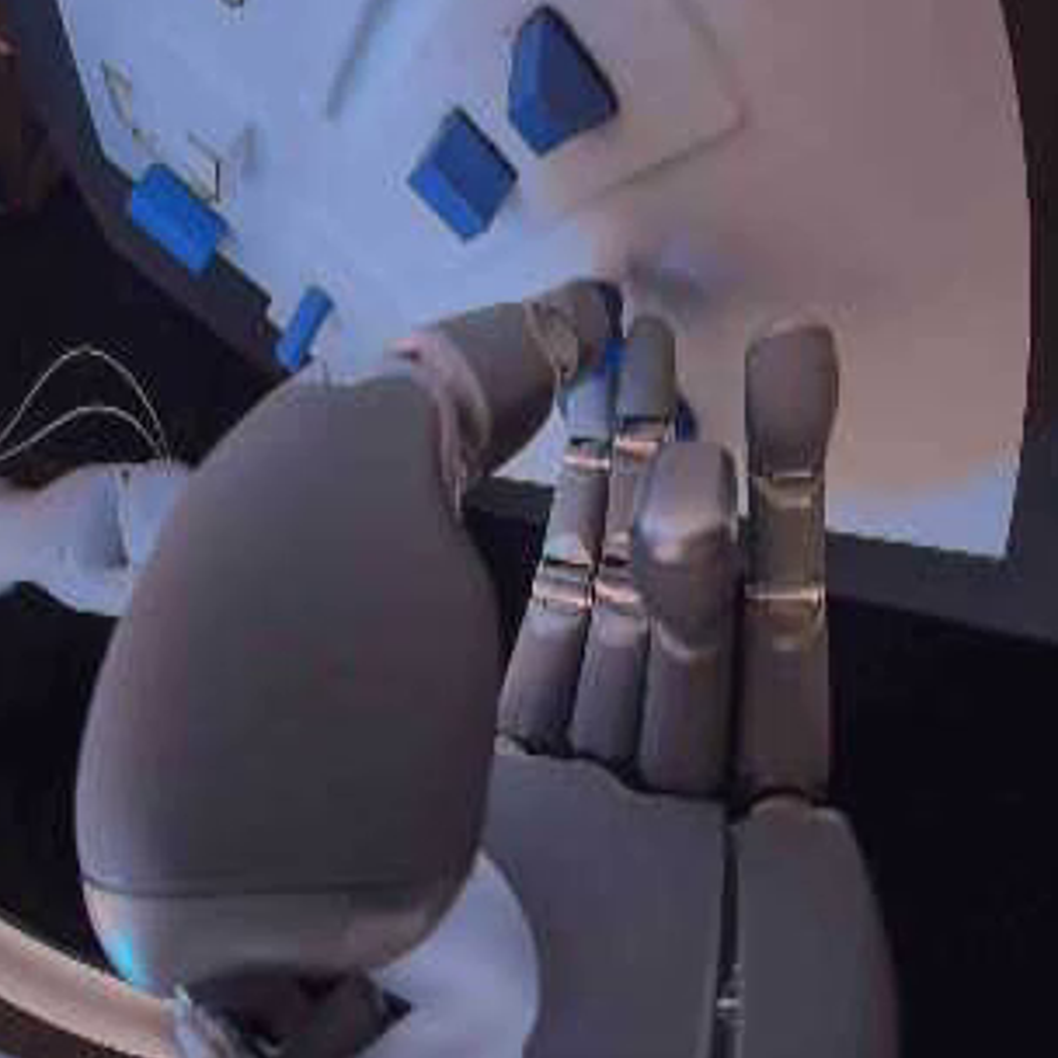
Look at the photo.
Operator: What width must the gripper clear to close on the small blue block @ <464, 179>, in inches?
Robot: 0.8 in
Operator: Report the depth value at the small blue block @ <464, 179>.
A) 4.3 in
B) 8.3 in
Robot: A) 4.3 in
